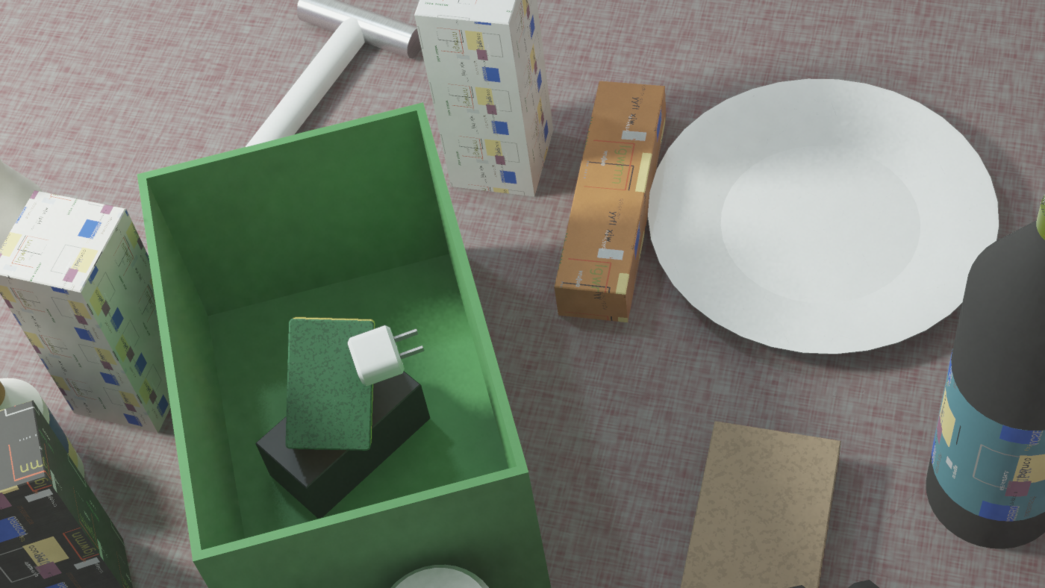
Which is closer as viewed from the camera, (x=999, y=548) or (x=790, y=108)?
(x=999, y=548)

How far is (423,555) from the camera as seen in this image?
1.031 meters

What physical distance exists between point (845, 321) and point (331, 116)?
17.99 inches

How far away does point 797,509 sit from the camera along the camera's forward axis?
1109mm

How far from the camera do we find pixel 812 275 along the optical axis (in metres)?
1.240

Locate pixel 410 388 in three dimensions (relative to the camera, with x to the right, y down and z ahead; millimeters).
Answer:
(-78, 65, 1164)

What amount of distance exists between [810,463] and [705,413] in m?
0.092

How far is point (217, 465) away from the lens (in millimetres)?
1124

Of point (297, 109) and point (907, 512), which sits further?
point (297, 109)

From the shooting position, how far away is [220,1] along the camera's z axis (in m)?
1.470

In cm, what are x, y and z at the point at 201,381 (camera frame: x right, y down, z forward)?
(-21.9, 6.0, 114.9)

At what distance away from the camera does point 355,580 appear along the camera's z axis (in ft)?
3.400

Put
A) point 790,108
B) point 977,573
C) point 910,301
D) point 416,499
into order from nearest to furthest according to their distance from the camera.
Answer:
1. point 416,499
2. point 977,573
3. point 910,301
4. point 790,108

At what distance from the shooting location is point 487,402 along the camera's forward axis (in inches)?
47.51

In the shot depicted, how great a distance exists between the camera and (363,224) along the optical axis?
123.3 centimetres

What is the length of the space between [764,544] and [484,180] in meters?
0.379

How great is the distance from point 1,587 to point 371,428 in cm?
25.6

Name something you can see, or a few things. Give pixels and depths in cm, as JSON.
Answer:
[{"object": "box", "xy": [611, 202], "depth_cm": 125.5}]
